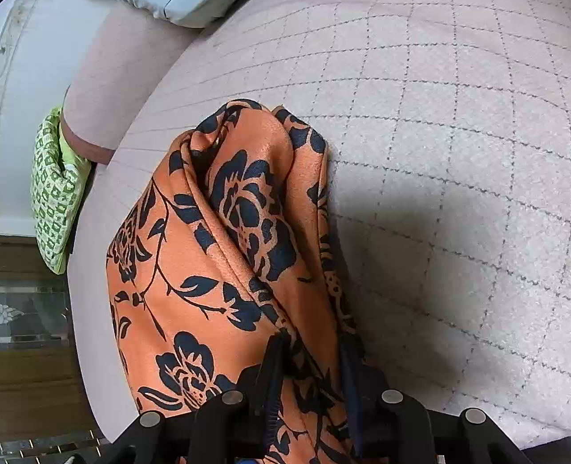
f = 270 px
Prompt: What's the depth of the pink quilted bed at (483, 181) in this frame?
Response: 10.1 centimeters

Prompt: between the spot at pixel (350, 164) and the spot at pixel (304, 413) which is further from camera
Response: The spot at pixel (350, 164)

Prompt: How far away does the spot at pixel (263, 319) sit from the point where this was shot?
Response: 11.4 centimeters

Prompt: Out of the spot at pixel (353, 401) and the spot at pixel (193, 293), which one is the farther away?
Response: The spot at pixel (193, 293)

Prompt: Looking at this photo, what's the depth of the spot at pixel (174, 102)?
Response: 35.9 centimeters

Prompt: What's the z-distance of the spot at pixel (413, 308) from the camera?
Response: 11.5 centimeters

